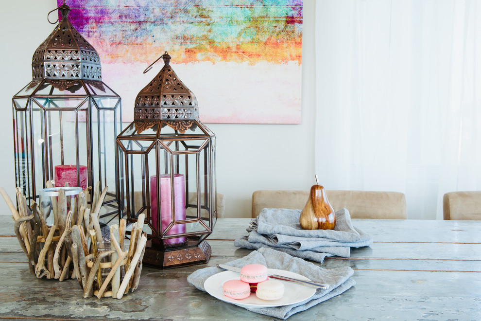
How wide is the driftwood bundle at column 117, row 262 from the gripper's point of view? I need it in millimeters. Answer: 138
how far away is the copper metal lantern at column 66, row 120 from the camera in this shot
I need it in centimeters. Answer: 117.4
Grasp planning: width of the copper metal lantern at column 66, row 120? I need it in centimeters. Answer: 21.0
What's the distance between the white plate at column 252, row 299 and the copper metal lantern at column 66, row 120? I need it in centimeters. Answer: 50.9
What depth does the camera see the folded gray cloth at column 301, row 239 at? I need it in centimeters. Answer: 125.5
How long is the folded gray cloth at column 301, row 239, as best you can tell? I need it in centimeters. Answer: 28.7
